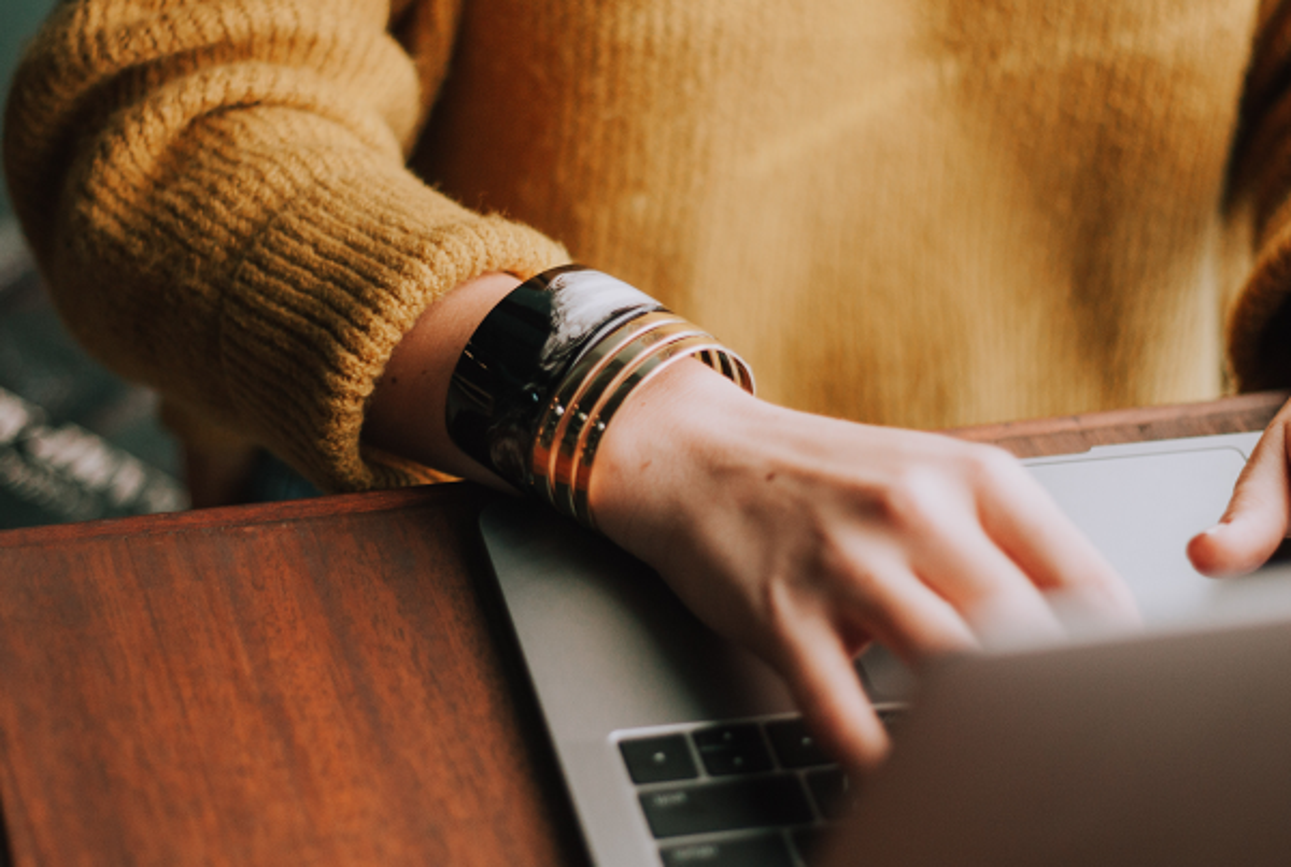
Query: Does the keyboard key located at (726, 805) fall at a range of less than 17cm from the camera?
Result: Nope.
